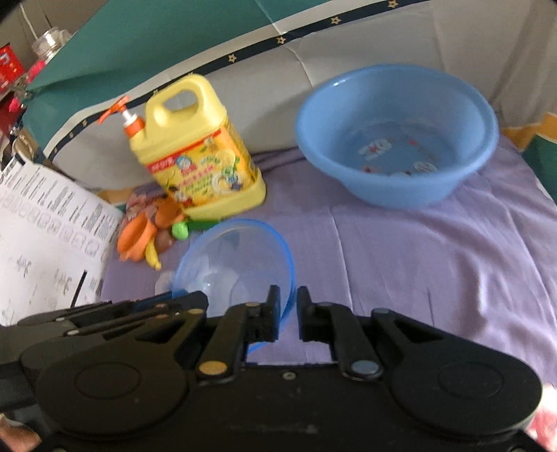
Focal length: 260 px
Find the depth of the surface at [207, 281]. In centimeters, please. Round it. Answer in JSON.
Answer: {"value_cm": 18}
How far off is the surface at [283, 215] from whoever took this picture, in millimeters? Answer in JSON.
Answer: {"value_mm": 378}
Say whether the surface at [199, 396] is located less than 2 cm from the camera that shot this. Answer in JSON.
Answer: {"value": false}
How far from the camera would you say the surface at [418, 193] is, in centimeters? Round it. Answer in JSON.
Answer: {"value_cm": 26}
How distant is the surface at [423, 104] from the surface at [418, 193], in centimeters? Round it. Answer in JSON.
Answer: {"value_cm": 20}
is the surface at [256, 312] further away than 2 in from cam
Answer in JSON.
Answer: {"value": true}
